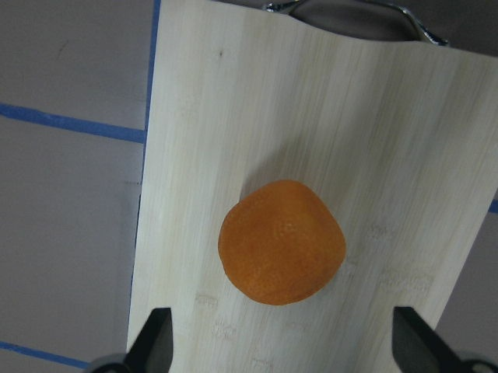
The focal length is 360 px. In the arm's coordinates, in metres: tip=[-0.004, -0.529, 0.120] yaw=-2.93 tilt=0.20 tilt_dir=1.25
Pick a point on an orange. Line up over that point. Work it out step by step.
Orange: pixel (282, 244)
Spot straight below the gripper: (281, 270)
Error right in the image ≈ 0.000 m
Error up in the image ≈ 0.015 m
Image right, in the arm's axes = (cos(yaw), sin(yaw)) = (cos(-2.93), sin(-2.93)) = (-0.978, -0.210)
Image up, in the arm's axes = (-sin(yaw), cos(yaw)) = (0.210, -0.978)
Move = error right × image right + error up × image up = 0.000 × (-0.978, -0.210) + 0.015 × (0.210, -0.978) = (0.003, -0.015) m
Goal = tip + move = (-0.004, -0.529) + (0.003, -0.015) = (-0.001, -0.544) m
Length of the move = √(0.003² + (-0.015)²) = 0.015 m
Already lined up (within 0.02 m)? 0.015 < 0.02, so yes
